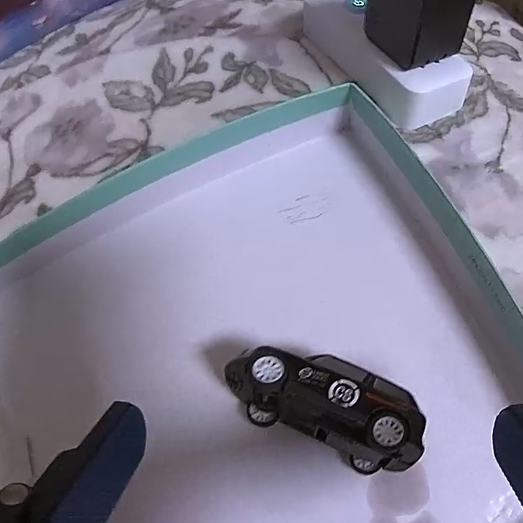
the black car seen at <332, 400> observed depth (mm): 133
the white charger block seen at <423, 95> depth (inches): 7.7
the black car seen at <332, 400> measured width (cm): 2.9
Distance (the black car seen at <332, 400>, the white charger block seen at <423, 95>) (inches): 6.2
